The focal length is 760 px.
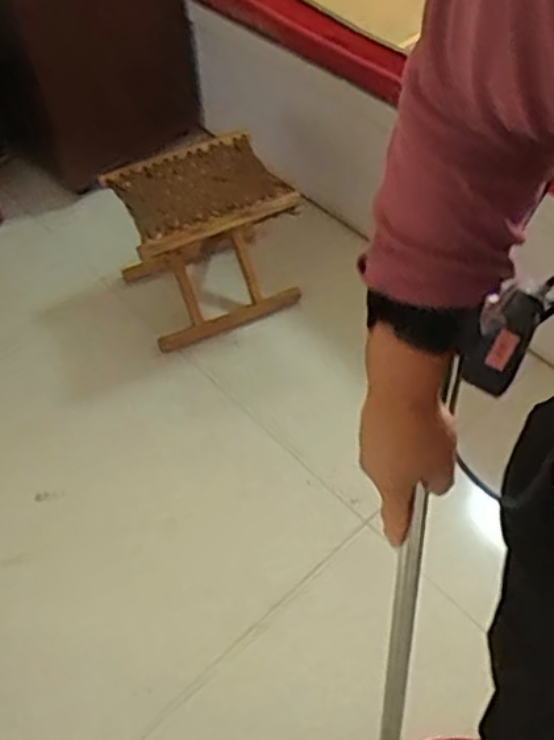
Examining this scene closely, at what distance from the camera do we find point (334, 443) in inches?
56.07

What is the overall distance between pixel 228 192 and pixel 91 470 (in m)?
0.603

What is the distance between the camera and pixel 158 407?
148.4 centimetres

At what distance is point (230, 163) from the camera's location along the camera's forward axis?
149.1cm

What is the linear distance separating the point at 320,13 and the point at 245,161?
1.054ft

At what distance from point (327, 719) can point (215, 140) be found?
1.058 meters

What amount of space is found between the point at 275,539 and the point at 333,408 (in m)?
0.284

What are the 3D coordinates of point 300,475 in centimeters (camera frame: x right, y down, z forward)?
(4.2, 19.1, 138.6)

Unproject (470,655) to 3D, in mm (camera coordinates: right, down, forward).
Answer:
(293, 432, 1191)

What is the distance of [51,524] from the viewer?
1349 millimetres

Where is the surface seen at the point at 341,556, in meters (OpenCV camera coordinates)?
(0.105, 0.303, 1.263)

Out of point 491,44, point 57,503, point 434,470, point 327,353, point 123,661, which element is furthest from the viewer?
point 327,353

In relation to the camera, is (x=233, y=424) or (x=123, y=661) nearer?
(x=123, y=661)

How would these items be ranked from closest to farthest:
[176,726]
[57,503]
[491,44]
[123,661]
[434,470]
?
[491,44], [434,470], [176,726], [123,661], [57,503]

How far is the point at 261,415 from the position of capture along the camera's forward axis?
4.832 feet

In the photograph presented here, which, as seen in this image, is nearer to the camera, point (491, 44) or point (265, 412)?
point (491, 44)

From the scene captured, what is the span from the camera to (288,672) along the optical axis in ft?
3.840

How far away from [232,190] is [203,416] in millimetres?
453

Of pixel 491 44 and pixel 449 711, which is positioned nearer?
pixel 491 44

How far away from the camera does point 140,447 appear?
143.3 centimetres

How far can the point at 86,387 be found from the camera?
5.588ft

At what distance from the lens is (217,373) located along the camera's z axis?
1533mm

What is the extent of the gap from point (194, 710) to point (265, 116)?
107.2cm
